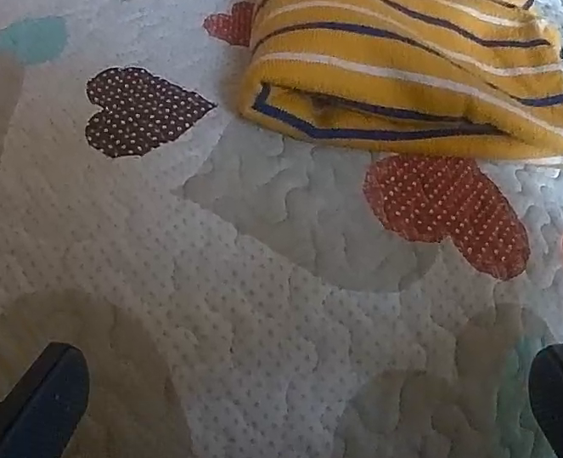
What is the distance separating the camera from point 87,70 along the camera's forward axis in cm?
29.2

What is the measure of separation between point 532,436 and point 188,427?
16.0 centimetres

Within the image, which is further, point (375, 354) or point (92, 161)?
point (92, 161)

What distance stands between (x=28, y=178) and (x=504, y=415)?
250mm

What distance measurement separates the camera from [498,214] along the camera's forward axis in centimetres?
27.2

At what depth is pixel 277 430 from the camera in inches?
7.85

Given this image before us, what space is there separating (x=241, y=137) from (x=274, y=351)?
0.395 feet

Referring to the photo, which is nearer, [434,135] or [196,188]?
[196,188]

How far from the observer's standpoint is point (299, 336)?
213 mm

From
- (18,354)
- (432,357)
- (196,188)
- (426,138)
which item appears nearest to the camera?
(18,354)

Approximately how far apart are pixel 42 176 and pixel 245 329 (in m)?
0.122

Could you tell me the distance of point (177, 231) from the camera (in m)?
0.228

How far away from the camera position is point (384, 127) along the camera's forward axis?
0.921 feet

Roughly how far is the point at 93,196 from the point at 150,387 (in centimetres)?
9.2

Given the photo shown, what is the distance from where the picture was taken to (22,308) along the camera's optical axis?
7.74 inches

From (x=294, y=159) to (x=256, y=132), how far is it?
0.088ft

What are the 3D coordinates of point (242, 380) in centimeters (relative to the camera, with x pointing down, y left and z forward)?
(6.0, 1.6, 20.2)

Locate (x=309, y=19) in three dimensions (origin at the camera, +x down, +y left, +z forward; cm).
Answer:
(-11.4, -1.5, 26.8)

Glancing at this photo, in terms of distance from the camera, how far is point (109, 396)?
7.55 inches

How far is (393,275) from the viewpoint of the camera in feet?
0.760

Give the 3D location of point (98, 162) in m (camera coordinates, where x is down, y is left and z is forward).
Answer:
(-0.031, 0.090, 0.244)

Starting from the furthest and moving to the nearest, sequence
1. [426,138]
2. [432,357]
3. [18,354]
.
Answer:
[426,138]
[432,357]
[18,354]

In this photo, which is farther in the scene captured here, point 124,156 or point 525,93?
point 525,93
